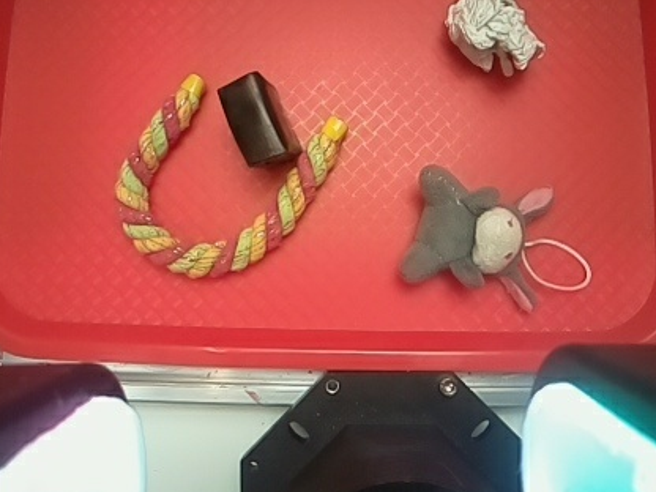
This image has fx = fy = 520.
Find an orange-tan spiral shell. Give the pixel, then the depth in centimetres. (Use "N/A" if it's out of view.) N/A
At which pixel can you see the grey-and-white mouse, and how far away, in centimetres? (Use "N/A" if it's out of view.) <475, 237>, 25.4 cm
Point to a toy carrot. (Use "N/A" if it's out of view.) N/A
At which pixel can you see a white paper, and how far away, in centimetres? (Use "N/A" if it's out of view.) <491, 18>, 25.6 cm
Locate a black cube with one point. (Use "N/A" if it's out of view.) <256, 115>
Judging from the image, how far is the spot at pixel <295, 398> from the spot at pixel <268, 160>, in centimetres? 12.8 cm
